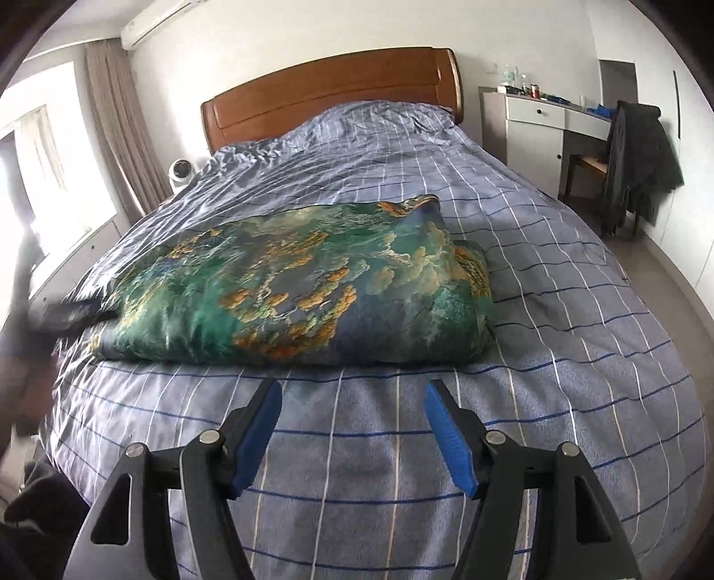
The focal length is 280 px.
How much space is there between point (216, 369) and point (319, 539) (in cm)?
18.6

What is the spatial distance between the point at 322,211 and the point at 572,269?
335 millimetres

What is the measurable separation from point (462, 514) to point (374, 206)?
352 mm

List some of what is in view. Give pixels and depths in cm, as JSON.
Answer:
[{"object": "wooden headboard", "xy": [330, 93], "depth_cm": 124.9}, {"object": "small white fan", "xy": [181, 171], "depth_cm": 154.8}, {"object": "white dresser", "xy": [536, 129], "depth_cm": 98.7}, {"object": "blue-grey checked cover", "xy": [558, 312], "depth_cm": 21.0}]

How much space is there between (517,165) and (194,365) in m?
1.661

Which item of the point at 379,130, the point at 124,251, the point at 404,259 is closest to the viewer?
the point at 404,259

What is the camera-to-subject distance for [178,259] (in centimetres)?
35.0

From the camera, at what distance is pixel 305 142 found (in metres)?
1.169

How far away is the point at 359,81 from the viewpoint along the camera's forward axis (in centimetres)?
118.9

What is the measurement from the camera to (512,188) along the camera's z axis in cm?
42.0

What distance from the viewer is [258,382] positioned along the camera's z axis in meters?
0.230

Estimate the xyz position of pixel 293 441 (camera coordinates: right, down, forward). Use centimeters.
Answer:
(-4.2, 9.7, 18.4)

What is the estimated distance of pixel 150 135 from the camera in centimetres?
145.1

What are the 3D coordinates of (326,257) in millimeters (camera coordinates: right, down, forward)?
(-23, -50, 260)

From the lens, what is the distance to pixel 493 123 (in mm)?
1186

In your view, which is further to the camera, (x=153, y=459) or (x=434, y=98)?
(x=434, y=98)

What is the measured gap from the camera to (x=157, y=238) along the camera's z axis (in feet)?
2.065
